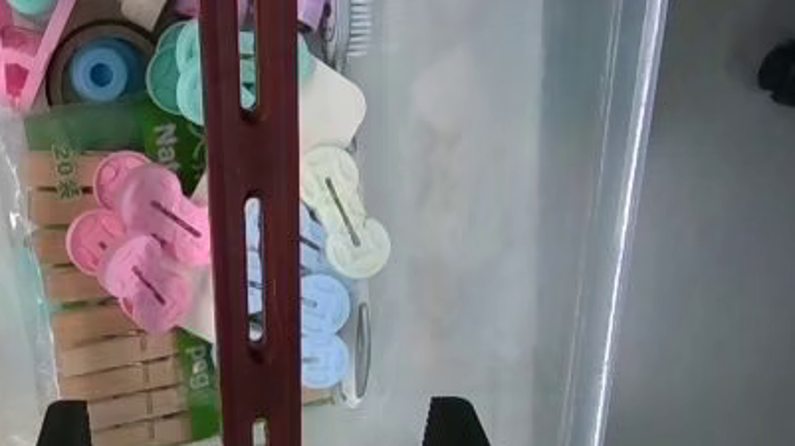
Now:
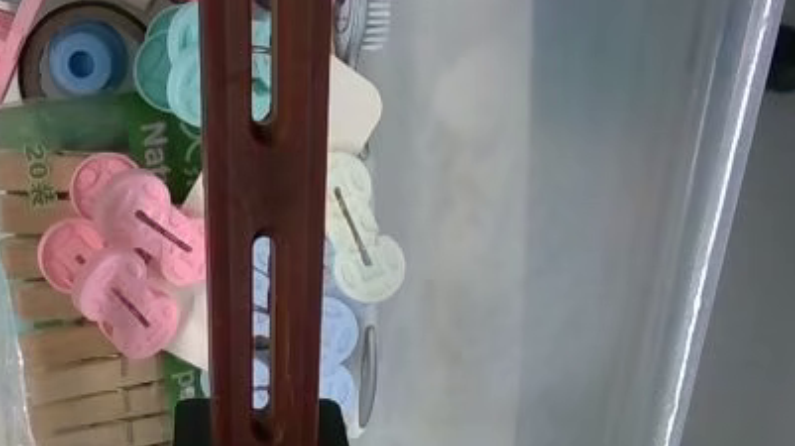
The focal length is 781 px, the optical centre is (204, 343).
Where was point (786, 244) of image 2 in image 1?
out of view
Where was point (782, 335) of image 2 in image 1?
out of view
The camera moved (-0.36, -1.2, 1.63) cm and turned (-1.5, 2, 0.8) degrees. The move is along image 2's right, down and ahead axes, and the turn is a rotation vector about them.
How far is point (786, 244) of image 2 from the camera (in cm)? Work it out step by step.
In image 1: out of view, so can't triangulate
Depth ≈ 97.9 cm
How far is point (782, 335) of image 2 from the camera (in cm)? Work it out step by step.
In image 1: out of view, so can't triangulate
Depth ≈ 105.3 cm
